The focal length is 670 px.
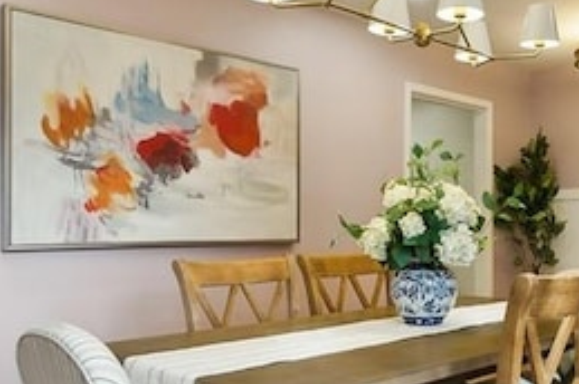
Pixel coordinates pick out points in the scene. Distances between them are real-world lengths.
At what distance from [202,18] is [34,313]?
1.60 m

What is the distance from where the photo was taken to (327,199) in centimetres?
393

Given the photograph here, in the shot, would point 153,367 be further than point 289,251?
No

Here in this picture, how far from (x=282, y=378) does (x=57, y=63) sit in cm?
210

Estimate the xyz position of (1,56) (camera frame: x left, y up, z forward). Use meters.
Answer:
(1.11, 0.52, 2.95)

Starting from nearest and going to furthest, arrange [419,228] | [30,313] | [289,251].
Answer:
[419,228], [30,313], [289,251]

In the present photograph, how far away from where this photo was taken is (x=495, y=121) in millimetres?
4988

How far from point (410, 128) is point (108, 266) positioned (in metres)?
2.16

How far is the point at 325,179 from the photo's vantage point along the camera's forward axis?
3920 millimetres

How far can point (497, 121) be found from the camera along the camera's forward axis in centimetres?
501

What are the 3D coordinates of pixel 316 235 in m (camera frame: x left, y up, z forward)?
(-0.17, -0.26, 3.86)

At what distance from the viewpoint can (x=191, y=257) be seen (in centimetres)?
339

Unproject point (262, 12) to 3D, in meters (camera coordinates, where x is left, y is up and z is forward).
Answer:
(0.11, 0.95, 3.74)

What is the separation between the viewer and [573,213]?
4926 mm

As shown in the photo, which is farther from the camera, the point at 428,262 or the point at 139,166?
the point at 139,166

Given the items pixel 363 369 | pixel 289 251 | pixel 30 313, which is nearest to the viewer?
pixel 363 369

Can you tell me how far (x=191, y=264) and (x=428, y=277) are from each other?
0.84m

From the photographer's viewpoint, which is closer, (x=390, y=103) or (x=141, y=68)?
(x=141, y=68)

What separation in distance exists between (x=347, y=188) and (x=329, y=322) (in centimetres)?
187

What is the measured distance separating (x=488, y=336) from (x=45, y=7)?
2330mm

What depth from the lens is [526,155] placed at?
5032 mm

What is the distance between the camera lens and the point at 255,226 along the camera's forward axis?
3566 millimetres

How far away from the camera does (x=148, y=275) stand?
327cm
